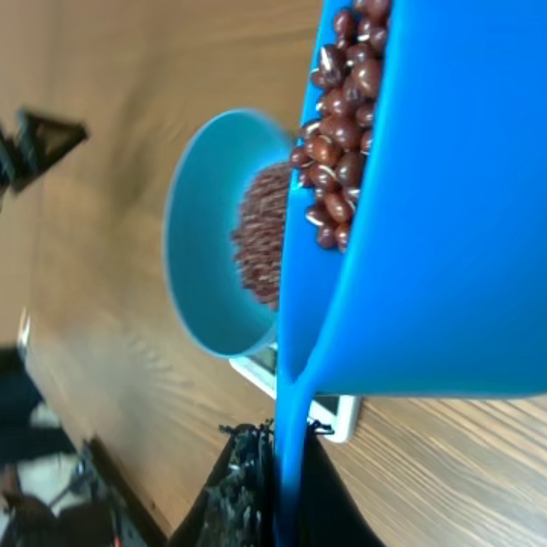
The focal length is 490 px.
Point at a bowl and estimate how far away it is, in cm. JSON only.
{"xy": [239, 143], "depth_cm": 37.2}
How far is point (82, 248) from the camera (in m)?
0.825
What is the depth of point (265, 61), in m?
0.473
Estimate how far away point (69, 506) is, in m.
0.611
